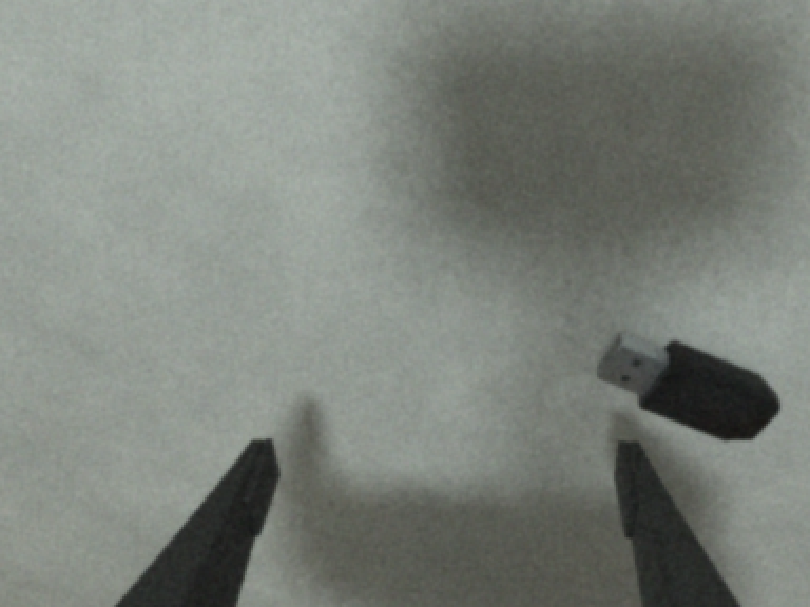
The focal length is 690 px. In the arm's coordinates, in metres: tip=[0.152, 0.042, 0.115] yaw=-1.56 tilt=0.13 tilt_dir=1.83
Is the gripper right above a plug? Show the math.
Plug: at (690, 386)
Where the gripper would land: (464, 378)
Error right in the picture ≈ 0.053 m
Error up in the picture ≈ 0.013 m
Picture right, in the arm's axes = (cos(yaw), sin(yaw)) = (cos(-1.56), sin(-1.56)) = (0.011, -1.000)
Picture up, in the arm's axes = (-sin(yaw), cos(yaw)) = (1.000, 0.011)
Move = error right · picture right + error up · picture up = 0.053 · (0.011, -1.000) + 0.013 · (1.000, 0.011) = (0.014, -0.053) m
Goal = tip + move = (0.152, 0.042) + (0.014, -0.053) = (0.166, -0.011) m
Length of the move = √(0.014² + (-0.053)²) = 0.055 m
Lined up (within 0.02 m)? 0.055 ≥ 0.02, so no
